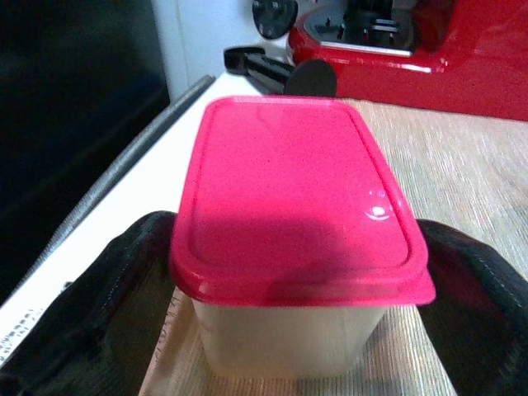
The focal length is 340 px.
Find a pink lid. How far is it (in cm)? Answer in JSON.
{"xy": [295, 214], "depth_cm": 8.7}
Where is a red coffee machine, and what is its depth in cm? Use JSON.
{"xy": [450, 55], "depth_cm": 26.0}
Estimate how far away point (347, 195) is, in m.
0.093
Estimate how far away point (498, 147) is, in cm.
24.3
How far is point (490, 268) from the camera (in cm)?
6.8
